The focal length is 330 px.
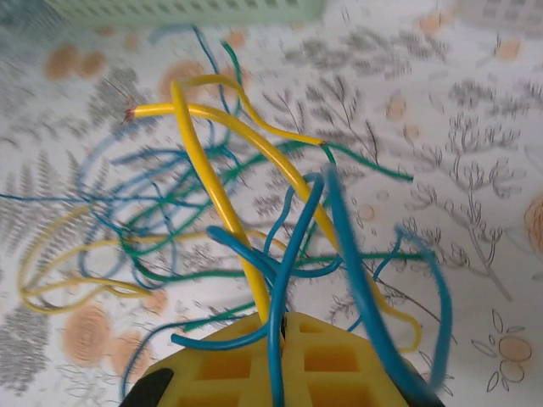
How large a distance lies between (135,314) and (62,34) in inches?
11.25

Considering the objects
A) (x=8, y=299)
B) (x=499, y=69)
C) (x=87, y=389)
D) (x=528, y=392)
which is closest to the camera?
(x=528, y=392)

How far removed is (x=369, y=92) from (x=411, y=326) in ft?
0.46

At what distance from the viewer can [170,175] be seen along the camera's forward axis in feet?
0.78

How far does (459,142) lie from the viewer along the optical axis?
0.18 m

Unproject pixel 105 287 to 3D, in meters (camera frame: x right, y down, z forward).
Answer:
(-0.118, 0.059, 0.230)

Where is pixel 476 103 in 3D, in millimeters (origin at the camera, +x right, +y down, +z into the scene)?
(116, -57, 187)

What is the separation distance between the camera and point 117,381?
20.9 centimetres

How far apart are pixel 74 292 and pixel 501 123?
296mm

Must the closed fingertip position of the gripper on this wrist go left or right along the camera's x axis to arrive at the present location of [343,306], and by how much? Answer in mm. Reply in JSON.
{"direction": "right", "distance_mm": 37}

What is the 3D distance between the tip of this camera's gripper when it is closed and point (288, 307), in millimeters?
99

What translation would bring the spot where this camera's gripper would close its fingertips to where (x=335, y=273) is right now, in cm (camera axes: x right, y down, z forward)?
(3.3, 0.4, 9.3)

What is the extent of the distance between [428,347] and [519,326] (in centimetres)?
4.2

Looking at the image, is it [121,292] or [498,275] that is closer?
[498,275]

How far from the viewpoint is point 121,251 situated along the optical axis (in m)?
0.23

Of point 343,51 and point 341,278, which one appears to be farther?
point 343,51

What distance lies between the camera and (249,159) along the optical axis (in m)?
0.22

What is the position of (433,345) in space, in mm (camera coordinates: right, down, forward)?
(80, 71, 163)

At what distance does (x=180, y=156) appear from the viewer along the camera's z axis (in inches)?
9.44

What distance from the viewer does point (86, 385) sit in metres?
0.21

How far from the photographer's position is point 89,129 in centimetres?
27.6

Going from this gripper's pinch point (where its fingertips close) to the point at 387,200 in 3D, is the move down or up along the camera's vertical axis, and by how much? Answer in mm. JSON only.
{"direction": "up", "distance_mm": 37}

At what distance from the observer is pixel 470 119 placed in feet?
0.61

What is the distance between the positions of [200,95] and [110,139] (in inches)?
3.30

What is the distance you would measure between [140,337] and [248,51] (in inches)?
8.43

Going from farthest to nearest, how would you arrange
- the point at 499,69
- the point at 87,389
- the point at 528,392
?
the point at 87,389 > the point at 499,69 > the point at 528,392

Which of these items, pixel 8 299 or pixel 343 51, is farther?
pixel 8 299
